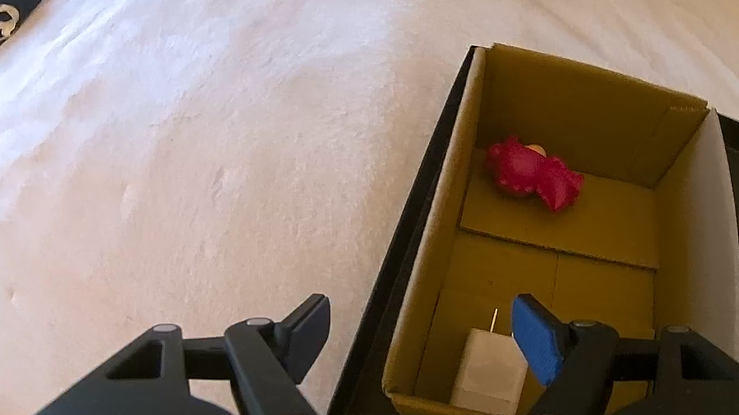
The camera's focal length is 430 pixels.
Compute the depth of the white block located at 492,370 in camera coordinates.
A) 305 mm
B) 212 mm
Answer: B
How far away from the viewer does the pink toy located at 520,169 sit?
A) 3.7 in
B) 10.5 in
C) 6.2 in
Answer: B
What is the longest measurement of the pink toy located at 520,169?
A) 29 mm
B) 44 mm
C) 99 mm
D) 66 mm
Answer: D
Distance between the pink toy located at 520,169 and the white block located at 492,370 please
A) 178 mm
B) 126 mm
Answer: B
